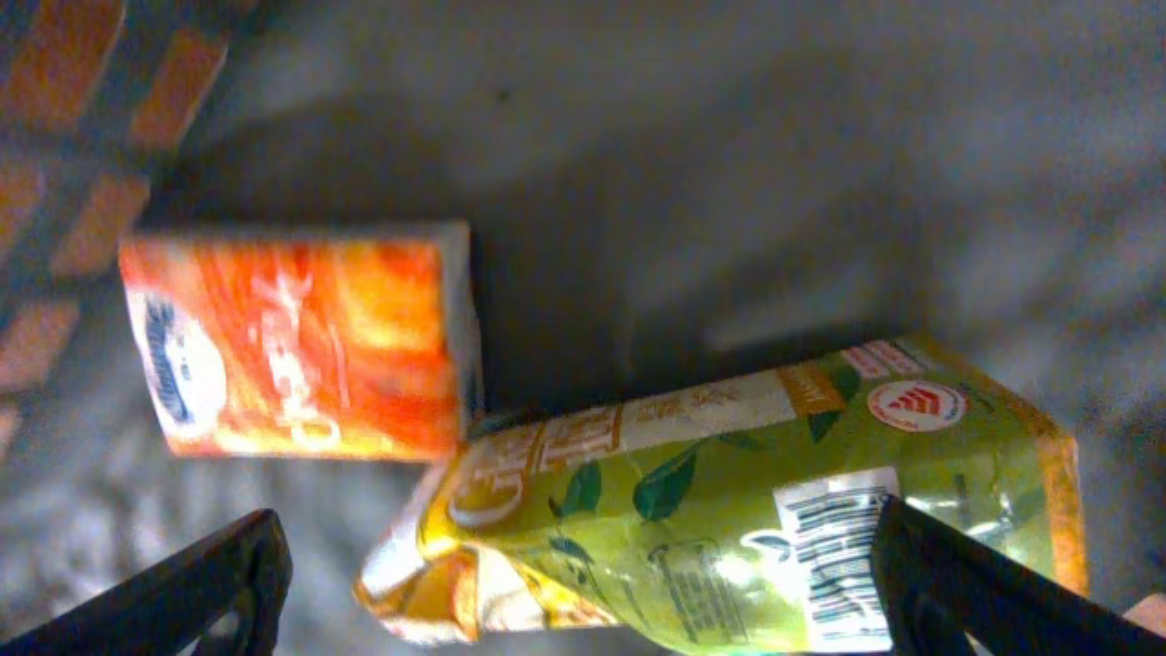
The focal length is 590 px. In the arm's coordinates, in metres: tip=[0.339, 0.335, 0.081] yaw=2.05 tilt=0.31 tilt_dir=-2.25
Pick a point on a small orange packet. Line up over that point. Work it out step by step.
Small orange packet: pixel (305, 336)
Going straight down, the gripper lands at: (591, 496)
Offset right in the image ≈ -0.064 m
Offset up in the image ≈ 0.026 m
Image right, in the arm's axes = (cos(yaw), sin(yaw)) = (cos(2.05), sin(2.05)) = (-0.461, 0.887)
Image up, in the arm's axes = (-sin(yaw), cos(yaw)) = (-0.887, -0.461)
Move = offset right × image right + offset up × image up = -0.064 × (-0.461, 0.887) + 0.026 × (-0.887, -0.461) = (0.006, -0.069) m
Goal = tip + move = (0.339, 0.335) + (0.006, -0.069) = (0.345, 0.266) m
Distance to move = √(0.006² + (-0.069)²) = 0.069 m
Already lined up (within 0.02 m)? 0.069 ≥ 0.02, so no
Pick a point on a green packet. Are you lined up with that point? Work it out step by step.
Green packet: pixel (665, 512)
Going straight down, the gripper lands at: (591, 496)
Offset right in the image ≈ 0.014 m
Offset up in the image ≈ -0.001 m
Image right, in the arm's axes = (cos(yaw), sin(yaw)) = (cos(2.05), sin(2.05)) = (-0.461, 0.887)
Image up, in the arm's axes = (-sin(yaw), cos(yaw)) = (-0.887, -0.461)
Move = offset right × image right + offset up × image up = 0.014 × (-0.461, 0.887) + (-0.001) × (-0.887, -0.461) = (-0.006, 0.013) m
Goal = tip + move = (0.339, 0.335) + (-0.006, 0.013) = (0.333, 0.348) m
Distance to move = √((-0.006)² + 0.013²) = 0.014 m
Lined up (within 0.02 m)? 0.014 < 0.02, so yes
